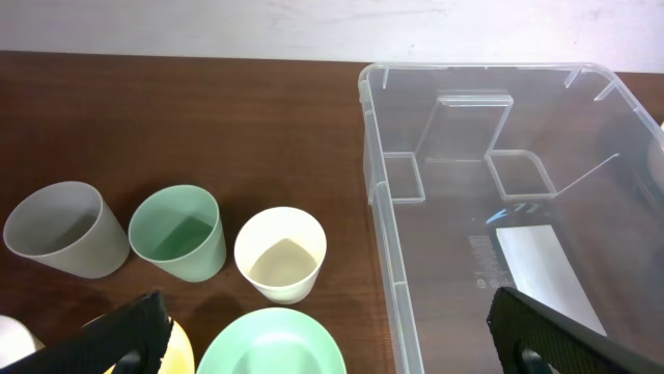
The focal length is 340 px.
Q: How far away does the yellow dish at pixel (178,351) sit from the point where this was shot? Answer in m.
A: 0.293 meters
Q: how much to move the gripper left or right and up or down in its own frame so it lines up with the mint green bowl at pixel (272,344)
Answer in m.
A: Left: 0.057 meters, then down: 0.199 meters
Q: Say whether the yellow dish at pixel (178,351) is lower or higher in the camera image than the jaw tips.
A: Lower
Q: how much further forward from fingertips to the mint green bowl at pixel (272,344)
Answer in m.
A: 0.148 meters
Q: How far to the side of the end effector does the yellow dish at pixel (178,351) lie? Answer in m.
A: Left: 0.135 meters
